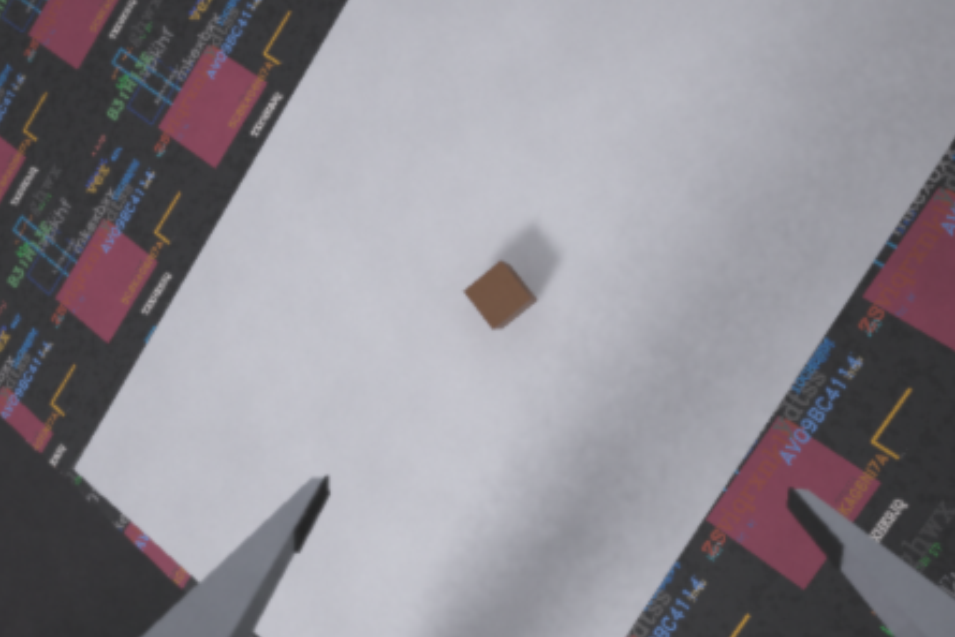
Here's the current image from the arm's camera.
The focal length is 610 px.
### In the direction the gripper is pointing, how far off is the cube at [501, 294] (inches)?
11.5 in

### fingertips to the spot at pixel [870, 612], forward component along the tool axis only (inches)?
9.2 in

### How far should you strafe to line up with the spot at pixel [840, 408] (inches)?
right by 7.9 in

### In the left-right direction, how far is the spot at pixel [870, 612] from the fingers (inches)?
right by 8.4 in

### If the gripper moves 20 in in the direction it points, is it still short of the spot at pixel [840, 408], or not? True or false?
false

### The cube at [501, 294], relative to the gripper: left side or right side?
left

